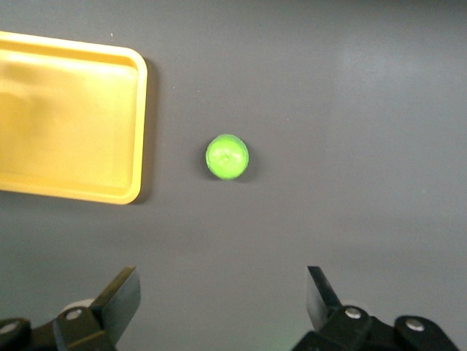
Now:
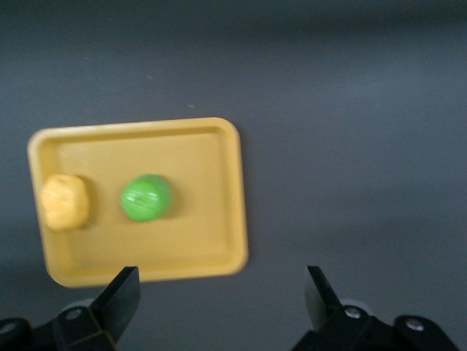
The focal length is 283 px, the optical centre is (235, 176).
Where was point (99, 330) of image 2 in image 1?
on the gripper
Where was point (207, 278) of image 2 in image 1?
[106, 206]
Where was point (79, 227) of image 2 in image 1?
out of view
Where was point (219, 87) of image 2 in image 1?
[142, 21]
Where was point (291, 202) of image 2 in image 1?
[195, 150]
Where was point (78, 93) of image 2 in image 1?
out of view
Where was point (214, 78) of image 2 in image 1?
[139, 11]
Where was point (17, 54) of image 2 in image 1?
out of view
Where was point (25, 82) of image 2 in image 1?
out of view
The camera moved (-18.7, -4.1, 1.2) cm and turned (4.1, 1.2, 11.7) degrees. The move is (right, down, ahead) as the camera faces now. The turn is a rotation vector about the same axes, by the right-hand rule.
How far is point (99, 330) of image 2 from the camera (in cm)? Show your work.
In image 1: it moves with the camera, so can't triangulate
Depth by eye ≈ 9.2 cm
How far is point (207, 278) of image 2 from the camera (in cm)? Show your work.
In image 1: (106, 206)
Lens distortion: small
With the camera's turn undone = (106, 206) rotated by (-4.1, -1.2, -11.7) degrees = (108, 254)
Disparity in x = 108 − 207 = -99 px
Pixels from centre = 108 − 235 = -127 px
Depth = (focal length × move right − pixels from centre × move ahead) ÷ disparity = (283 × (-18.7) − (-127) × 1.2) ÷ (-99) = (-5292.1 − (-152.4)) ÷ (-99) = -5139.7 ÷ (-99) = 51.9 cm
